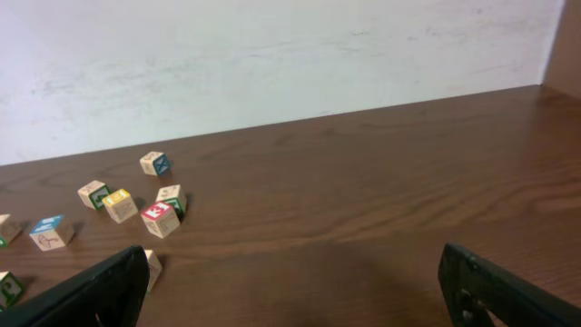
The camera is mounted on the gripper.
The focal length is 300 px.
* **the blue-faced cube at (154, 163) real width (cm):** 4.3
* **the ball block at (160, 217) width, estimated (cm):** 3.7
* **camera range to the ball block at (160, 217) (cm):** 35.1
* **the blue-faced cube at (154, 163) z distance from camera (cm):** 47.8
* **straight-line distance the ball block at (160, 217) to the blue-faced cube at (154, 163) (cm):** 15.6
